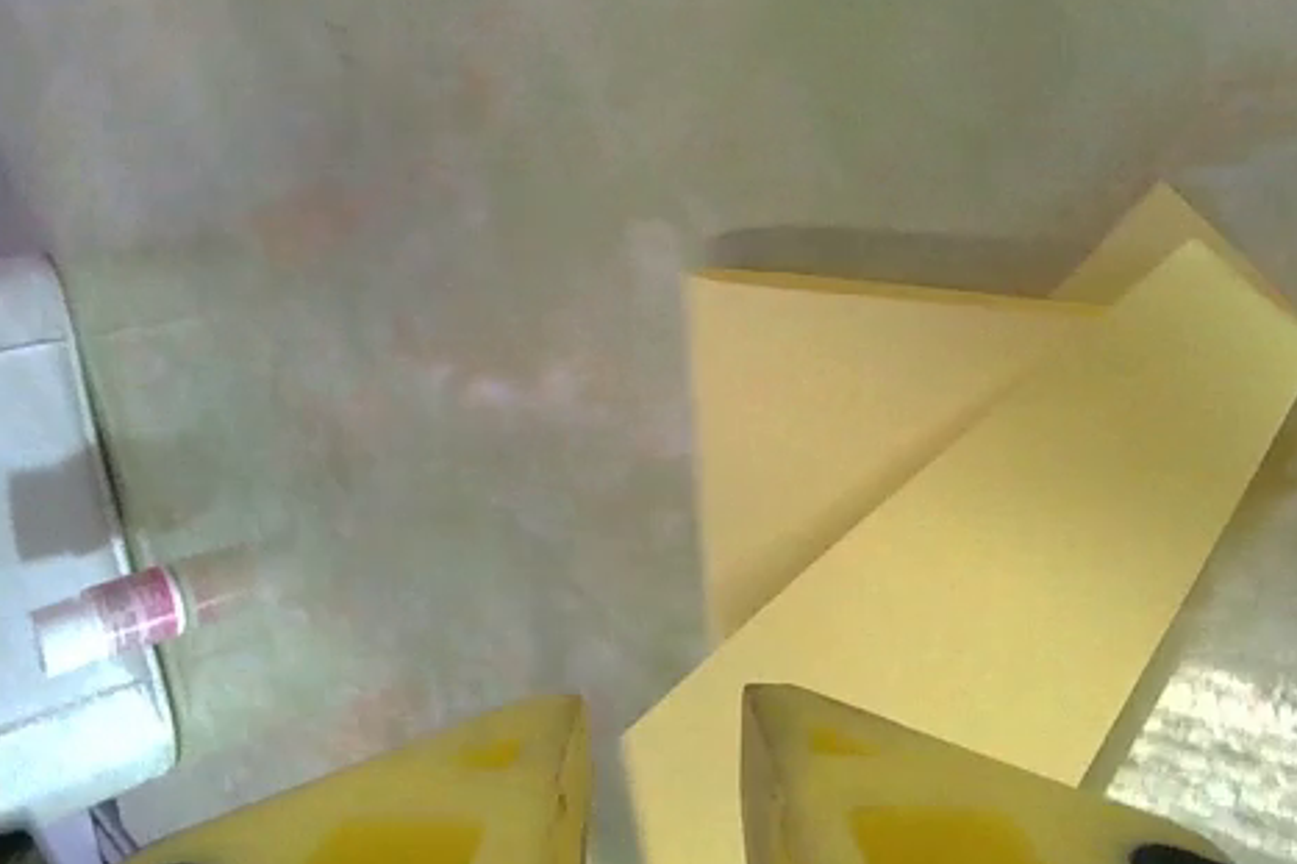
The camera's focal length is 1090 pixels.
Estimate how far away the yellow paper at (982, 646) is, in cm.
11.7
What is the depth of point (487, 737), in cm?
8.2
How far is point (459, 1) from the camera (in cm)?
19.4
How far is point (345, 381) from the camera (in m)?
0.265
